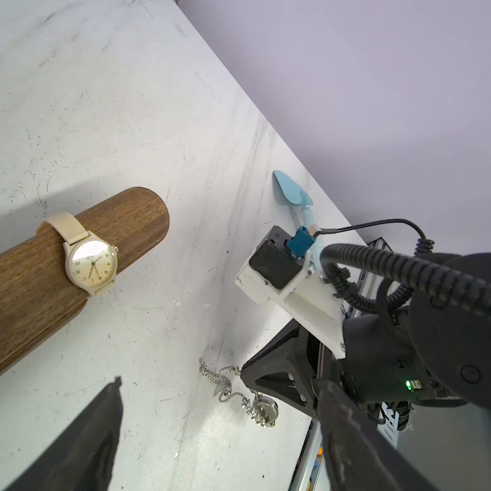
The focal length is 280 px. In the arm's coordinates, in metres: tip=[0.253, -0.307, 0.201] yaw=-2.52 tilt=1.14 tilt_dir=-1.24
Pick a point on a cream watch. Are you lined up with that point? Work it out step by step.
Cream watch: pixel (91, 266)
Where the gripper would land if lowered straight down: (108, 421)
Offset right in the picture ≈ -0.048 m
Offset up in the picture ≈ 0.080 m
Picture right, in the arm's axes = (cos(yaw), sin(yaw)) = (cos(-2.52), sin(-2.52)) = (-0.813, -0.582)
Picture up, in the arm's axes = (-sin(yaw), cos(yaw)) = (0.582, -0.813)
Move = offset right × picture right + offset up × picture up = -0.048 × (-0.813, -0.582) + 0.080 × (0.582, -0.813) = (0.086, -0.037) m
Target = tip + move = (0.253, -0.307) + (0.086, -0.037) = (0.339, -0.344) m
Distance to move = √(0.086² + (-0.037)²) = 0.094 m
Lined up (within 0.02 m)? 0.094 ≥ 0.02, so no
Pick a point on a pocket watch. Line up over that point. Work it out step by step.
Pocket watch: pixel (263, 409)
Where the gripper would land if lowered straight down: (108, 421)
Offset right in the picture ≈ 0.147 m
Offset up in the picture ≈ 0.011 m
Picture right, in the arm's axes = (cos(yaw), sin(yaw)) = (cos(-2.52), sin(-2.52)) = (-0.813, -0.582)
Picture up, in the arm's axes = (-sin(yaw), cos(yaw)) = (0.582, -0.813)
Move = offset right × picture right + offset up × picture up = 0.147 × (-0.813, -0.582) + 0.011 × (0.582, -0.813) = (-0.113, -0.094) m
Target = tip + move = (0.253, -0.307) + (-0.113, -0.094) = (0.140, -0.401) m
Distance to move = √((-0.113)² + (-0.094)²) = 0.147 m
Lined up already (within 0.02 m)? 0.147 ≥ 0.02, so no
